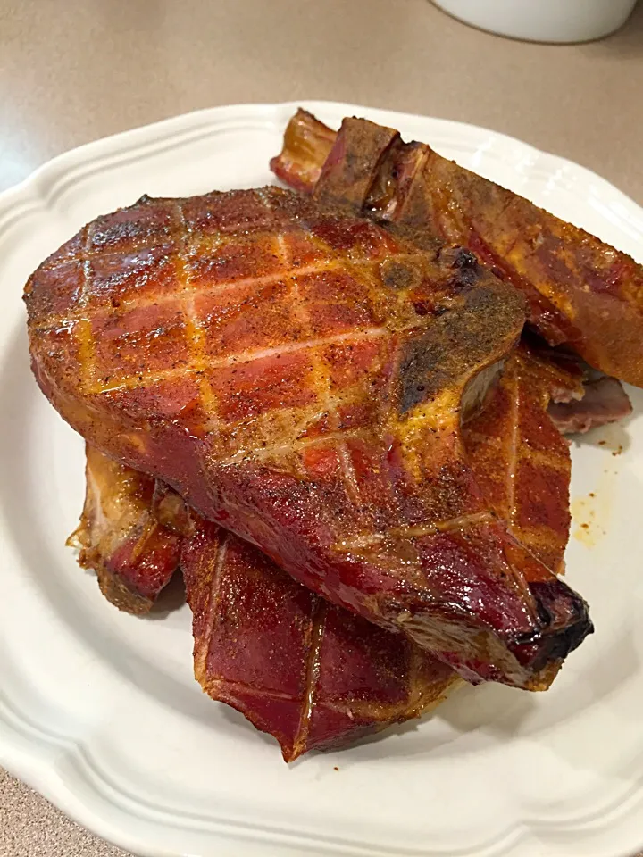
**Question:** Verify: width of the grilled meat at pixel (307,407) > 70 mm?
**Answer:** yes

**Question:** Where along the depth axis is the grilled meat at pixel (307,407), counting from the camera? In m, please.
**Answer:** 0.256 m

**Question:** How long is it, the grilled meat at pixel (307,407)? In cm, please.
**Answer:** 16.5 cm

